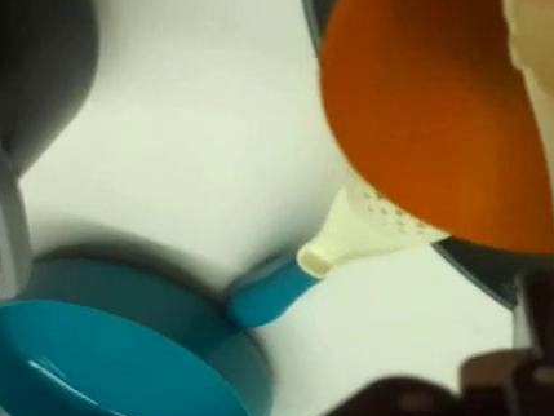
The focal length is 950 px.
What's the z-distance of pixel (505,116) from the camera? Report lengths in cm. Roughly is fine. 18 centimetres
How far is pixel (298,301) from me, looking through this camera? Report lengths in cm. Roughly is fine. 33 centimetres
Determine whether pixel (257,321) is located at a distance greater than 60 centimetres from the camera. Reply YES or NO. NO
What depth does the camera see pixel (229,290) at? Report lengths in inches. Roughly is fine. 13 inches
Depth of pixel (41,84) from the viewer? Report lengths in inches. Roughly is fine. 10 inches
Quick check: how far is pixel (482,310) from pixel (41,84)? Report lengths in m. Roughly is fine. 0.15 metres
